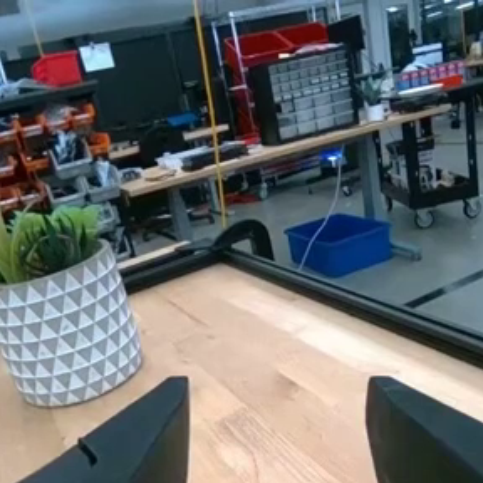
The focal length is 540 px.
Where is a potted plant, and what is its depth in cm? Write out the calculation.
Pixel: (51, 296)
Opposite edges: (24, 212), (84, 399)
Size in pixels = sqrt((84 - 24)^2 + (399 - 212)^2) = 196 px
True size: about 17.6 cm
Depth = focal length * true size / size in pixels = 540 * 17.6 / 196 = 48.5 cm
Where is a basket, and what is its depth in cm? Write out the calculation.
Pixel: (349, 249)
Opposite edges: (293, 257), (388, 231)
Size in pixels = sqrt((388 - 293)^2 + (257 - 231)^2) = 98 px
True size: about 51.6 cm
Depth = focal length * true size / size in pixels = 540 * 51.6 / 98 = 284.3 cm
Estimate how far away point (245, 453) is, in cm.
38.0
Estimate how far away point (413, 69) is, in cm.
287.6
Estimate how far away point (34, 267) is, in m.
0.470
